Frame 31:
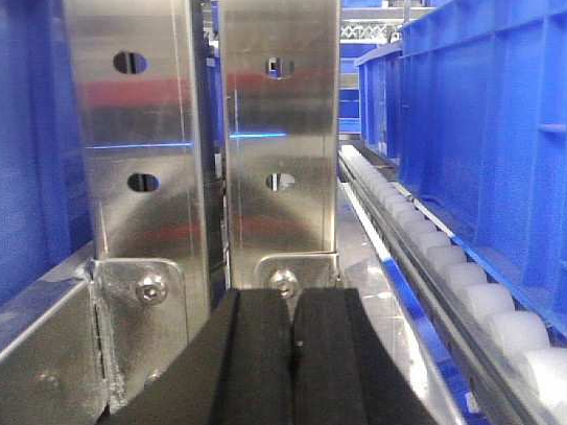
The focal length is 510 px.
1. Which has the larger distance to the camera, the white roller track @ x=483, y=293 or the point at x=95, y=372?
the white roller track @ x=483, y=293
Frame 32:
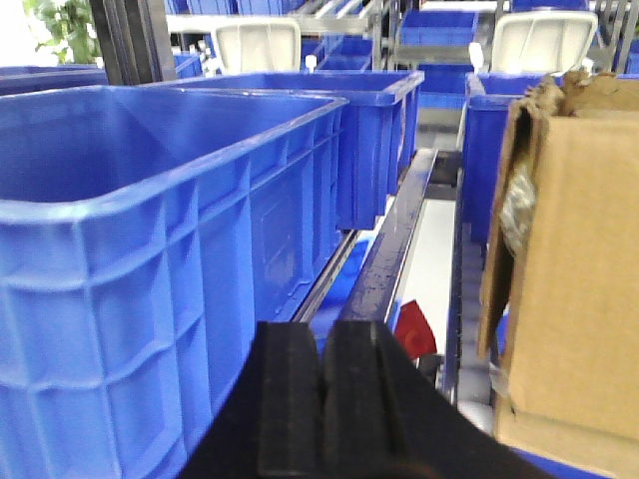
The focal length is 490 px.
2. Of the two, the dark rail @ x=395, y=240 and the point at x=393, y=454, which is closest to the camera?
the point at x=393, y=454
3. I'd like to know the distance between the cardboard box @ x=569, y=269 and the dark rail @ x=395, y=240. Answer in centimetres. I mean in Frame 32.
about 29.5cm
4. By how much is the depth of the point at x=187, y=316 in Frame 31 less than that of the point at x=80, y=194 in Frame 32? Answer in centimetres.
33.6cm
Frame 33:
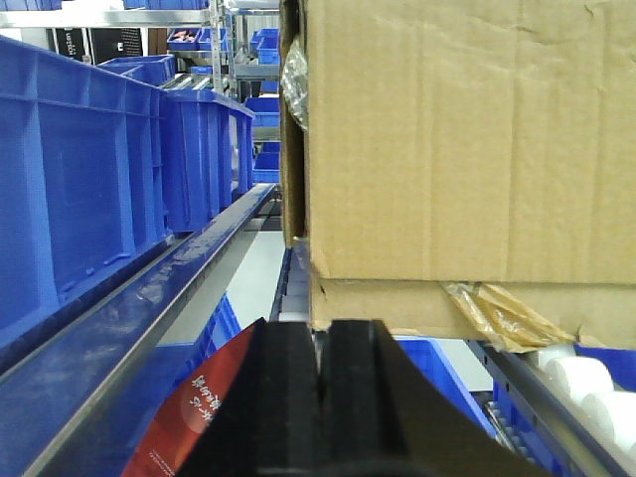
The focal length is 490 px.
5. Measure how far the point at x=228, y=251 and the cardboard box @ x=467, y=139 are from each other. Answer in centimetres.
about 26.7cm
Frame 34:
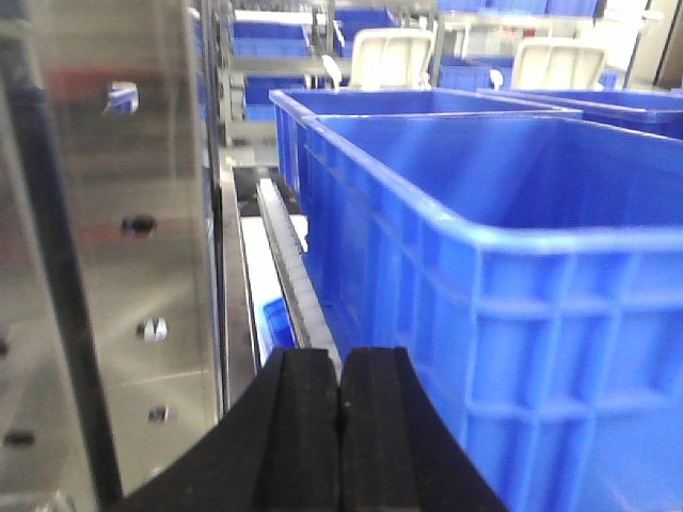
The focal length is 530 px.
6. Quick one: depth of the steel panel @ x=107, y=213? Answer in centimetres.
about 19.1cm
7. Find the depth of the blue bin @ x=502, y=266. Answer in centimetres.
about 18.9cm
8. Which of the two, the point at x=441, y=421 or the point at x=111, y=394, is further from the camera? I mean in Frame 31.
the point at x=111, y=394
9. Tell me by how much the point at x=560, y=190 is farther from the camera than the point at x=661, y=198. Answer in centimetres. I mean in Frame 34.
about 12.4cm
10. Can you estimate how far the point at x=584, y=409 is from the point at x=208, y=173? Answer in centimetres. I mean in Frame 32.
about 22.7cm
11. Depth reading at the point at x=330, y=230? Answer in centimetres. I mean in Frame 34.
about 43.9cm
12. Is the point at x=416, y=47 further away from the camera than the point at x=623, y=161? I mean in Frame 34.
yes
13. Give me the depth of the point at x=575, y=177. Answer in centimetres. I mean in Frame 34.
about 56.9cm
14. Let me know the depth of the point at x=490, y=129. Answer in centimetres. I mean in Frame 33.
about 25.4cm
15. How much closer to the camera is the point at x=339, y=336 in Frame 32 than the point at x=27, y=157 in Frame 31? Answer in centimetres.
14.8cm
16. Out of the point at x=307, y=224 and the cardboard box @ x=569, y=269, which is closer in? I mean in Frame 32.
the cardboard box @ x=569, y=269
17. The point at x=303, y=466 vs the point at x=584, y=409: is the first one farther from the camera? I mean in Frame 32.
no
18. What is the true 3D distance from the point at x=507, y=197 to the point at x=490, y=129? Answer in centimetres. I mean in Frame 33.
about 3.7cm
